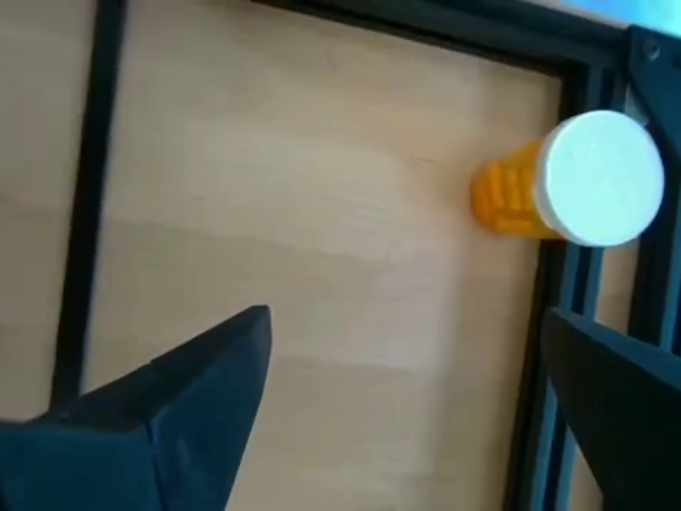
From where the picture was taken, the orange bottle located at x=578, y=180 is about 14.4 cm away.
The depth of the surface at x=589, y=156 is 14.5 cm.
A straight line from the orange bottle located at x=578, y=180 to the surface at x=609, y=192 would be 1.2 cm long.
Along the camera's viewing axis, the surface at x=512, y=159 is 18.1 cm out.
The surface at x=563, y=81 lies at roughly 21.2 cm from the camera.
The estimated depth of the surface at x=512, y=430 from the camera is 21.2 cm.
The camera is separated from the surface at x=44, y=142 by 18.0 cm.
